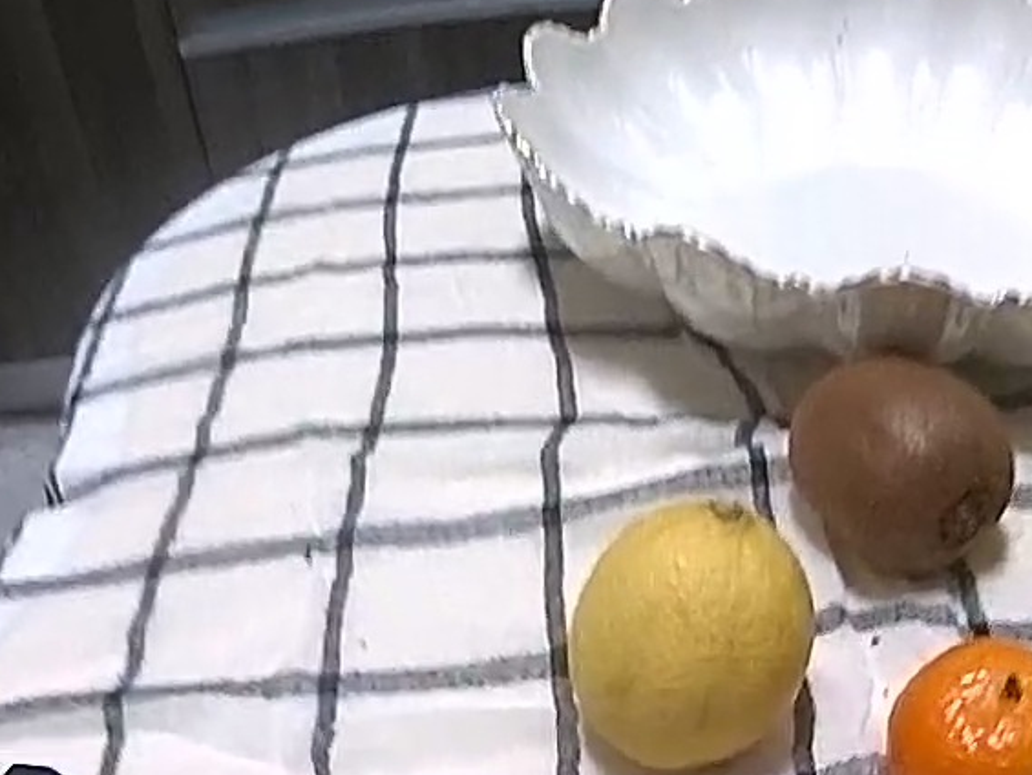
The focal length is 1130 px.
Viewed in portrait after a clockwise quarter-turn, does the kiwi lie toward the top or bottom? Bottom
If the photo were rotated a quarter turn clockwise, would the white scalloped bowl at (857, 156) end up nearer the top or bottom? Bottom
